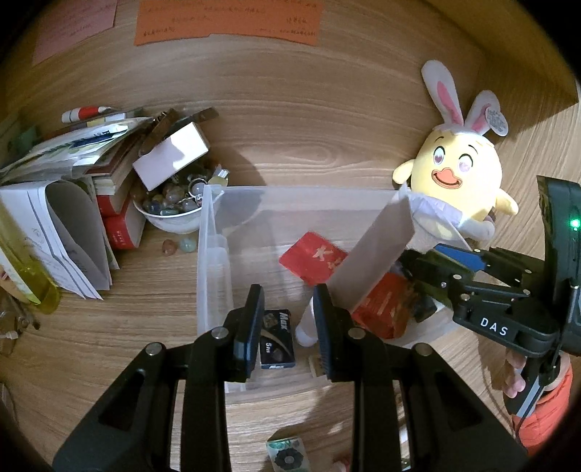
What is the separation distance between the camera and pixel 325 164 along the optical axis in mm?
317

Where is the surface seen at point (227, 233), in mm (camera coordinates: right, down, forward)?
(-64, -2, 220)

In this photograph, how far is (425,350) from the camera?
0.062 meters

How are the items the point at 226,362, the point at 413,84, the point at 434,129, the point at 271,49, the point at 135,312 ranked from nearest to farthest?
the point at 226,362 → the point at 135,312 → the point at 271,49 → the point at 413,84 → the point at 434,129

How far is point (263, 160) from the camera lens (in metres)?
0.288

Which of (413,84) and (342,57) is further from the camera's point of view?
(413,84)

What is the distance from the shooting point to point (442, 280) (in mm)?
147

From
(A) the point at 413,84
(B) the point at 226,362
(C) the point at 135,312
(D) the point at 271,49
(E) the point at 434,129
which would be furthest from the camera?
(E) the point at 434,129

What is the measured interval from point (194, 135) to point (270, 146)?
121 mm

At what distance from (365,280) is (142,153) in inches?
7.42

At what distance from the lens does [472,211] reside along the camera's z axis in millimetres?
228

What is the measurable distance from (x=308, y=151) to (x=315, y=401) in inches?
11.50

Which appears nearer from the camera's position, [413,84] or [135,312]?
[135,312]

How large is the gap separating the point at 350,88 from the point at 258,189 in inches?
7.59

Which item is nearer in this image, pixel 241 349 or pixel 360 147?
pixel 241 349

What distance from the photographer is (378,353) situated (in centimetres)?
6.5

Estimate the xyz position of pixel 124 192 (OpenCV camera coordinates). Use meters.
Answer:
(-0.163, -0.042, 0.172)

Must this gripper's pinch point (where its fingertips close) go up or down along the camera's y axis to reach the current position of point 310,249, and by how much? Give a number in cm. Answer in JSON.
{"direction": "up", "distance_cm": 2.1}

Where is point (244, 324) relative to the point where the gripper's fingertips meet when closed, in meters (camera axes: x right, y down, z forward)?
(-0.018, 0.002, -0.046)

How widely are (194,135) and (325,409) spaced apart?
25.8 cm

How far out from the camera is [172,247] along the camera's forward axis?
22.0 cm

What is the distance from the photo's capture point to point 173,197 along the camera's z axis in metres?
0.189

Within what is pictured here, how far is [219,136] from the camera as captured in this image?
0.811 ft

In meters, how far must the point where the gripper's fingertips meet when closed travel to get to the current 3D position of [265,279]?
0.089

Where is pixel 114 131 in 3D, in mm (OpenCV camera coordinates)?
(-136, -80, 118)

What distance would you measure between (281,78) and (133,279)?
0.276 m

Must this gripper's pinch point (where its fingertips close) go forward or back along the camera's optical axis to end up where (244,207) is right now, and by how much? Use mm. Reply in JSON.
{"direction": "forward", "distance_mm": 71}
